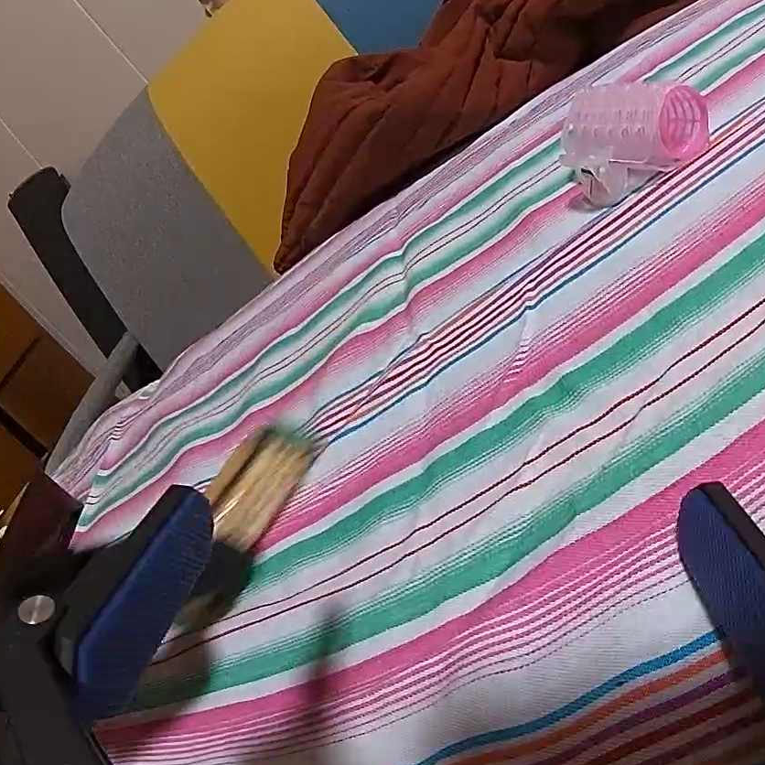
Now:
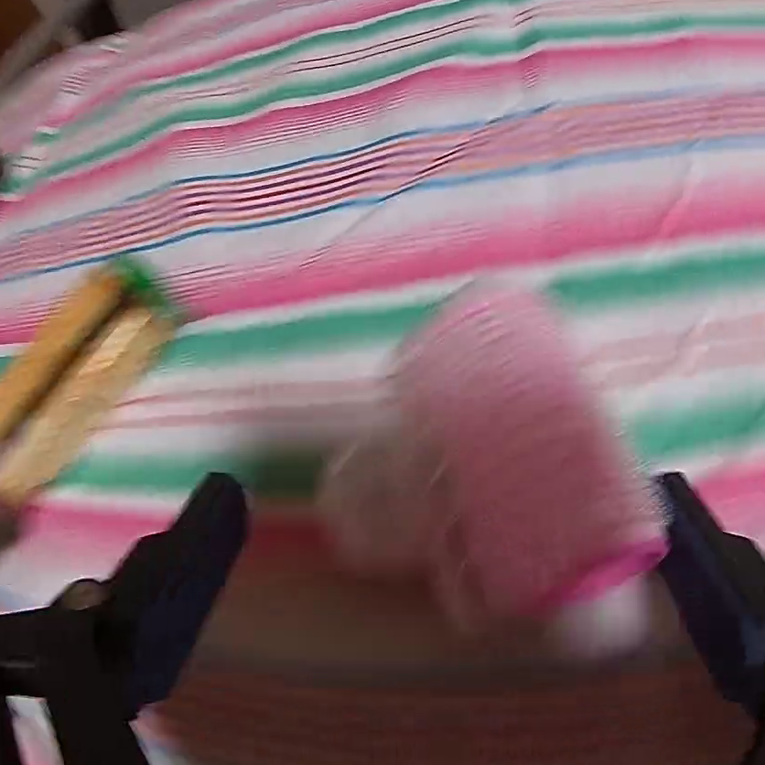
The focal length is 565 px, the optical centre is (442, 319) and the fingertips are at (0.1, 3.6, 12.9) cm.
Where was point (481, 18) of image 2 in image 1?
[381, 284]
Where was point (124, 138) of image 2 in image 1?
[154, 465]
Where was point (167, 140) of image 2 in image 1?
[182, 458]
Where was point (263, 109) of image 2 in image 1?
[243, 415]
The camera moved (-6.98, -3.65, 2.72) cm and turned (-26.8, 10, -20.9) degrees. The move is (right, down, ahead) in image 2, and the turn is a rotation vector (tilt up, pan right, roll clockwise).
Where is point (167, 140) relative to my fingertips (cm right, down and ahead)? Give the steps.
In image 1: (182, 458)
Lens distortion: noticeable, but triangulation still works here
Without the rotation = (182, 458) rotated by (26.8, -10, 20.9) degrees = (52, 55)
Disparity in x = 52 - 167 = -115 px
Pixels from centre = 52 - 442 = -390 px
Depth = (focal length × move right - pixels from centre × move ahead) / disparity = (565 × (-6.98) - (-390) × 2.72) / (-115) = (-3943.7 - (-1060.8)) / (-115) = -2882.9 / (-115) = 25.1 cm
Right of the camera ≈ -13.9 cm
Down from the camera ≈ -9.0 cm
Offset = (right, down, depth) - fingertips = (-13.9, -9.0, 25.1) - (0.1, 3.6, 12.9) = (-14.0, -12.6, 12.2) cm
Would the fingertips close on that exact spot? no
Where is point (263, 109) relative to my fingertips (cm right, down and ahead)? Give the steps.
In image 1: (243, 415)
Lens distortion: noticeable, but triangulation still works here
Without the rotation = (243, 415) rotated by (26.8, -10, 20.9) degrees = (134, 34)
Disparity in x = 134 - 263 = -129 px
Pixels from centre = 134 - 442 = -308 px
Depth = (focal length × move right - pixels from centre × move ahead) / disparity = (565 × (-6.98) - (-308) × 2.72) / (-129) = (-3943.7 - (-837.76)) / (-129) = -3105.94 / (-129) = 24.1 cm
Right of the camera ≈ -8.3 cm
Down from the camera ≈ -9.8 cm
Offset = (right, down, depth) - fingertips = (-8.3, -9.8, 24.1) - (0.1, 3.6, 12.9) = (-8.4, -13.4, 11.2) cm
Would the fingertips close on that exact spot? no
